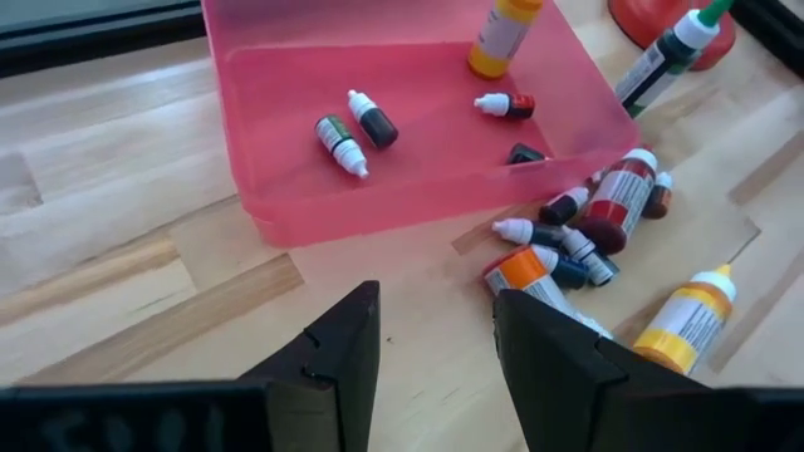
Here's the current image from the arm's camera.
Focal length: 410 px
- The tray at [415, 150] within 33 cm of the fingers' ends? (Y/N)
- Y.
